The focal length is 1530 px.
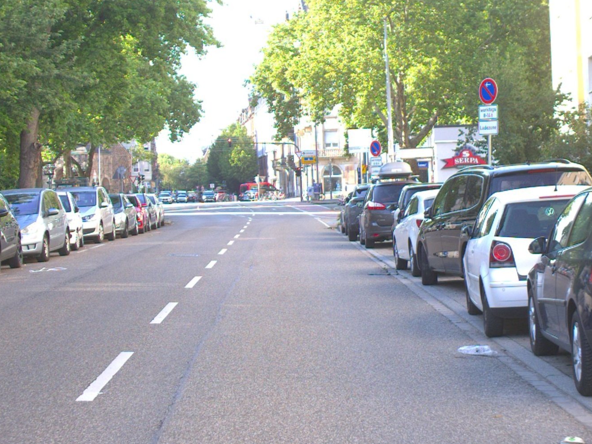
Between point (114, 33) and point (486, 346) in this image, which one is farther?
point (114, 33)

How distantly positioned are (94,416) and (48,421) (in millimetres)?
339

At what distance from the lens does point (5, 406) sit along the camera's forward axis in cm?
1022

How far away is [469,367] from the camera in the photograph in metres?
12.6

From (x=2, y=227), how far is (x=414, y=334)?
14166mm

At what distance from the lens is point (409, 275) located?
25.6 metres

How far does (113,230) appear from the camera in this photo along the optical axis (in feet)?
146

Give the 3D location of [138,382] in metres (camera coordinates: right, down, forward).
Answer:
(-1.19, 1.20, 11.56)

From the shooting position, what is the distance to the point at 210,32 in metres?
59.0

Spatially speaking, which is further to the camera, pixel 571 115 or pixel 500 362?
pixel 571 115

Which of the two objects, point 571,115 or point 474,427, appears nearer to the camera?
point 474,427

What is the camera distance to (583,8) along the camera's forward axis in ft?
215

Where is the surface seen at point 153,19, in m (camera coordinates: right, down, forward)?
(-5.52, -7.80, 59.17)

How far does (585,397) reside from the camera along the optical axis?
10.7 metres

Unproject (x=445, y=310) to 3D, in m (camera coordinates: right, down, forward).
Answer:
(1.79, 1.05, 18.36)

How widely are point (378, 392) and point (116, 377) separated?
7.12 ft

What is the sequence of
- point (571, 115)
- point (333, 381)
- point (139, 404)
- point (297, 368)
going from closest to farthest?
point (139, 404) < point (333, 381) < point (297, 368) < point (571, 115)

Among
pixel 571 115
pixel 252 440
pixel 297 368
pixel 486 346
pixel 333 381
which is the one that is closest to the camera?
pixel 252 440

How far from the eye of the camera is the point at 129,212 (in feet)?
162

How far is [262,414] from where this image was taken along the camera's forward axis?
10020 mm

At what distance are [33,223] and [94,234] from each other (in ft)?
27.6

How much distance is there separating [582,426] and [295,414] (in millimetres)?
1840

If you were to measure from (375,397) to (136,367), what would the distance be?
2514mm
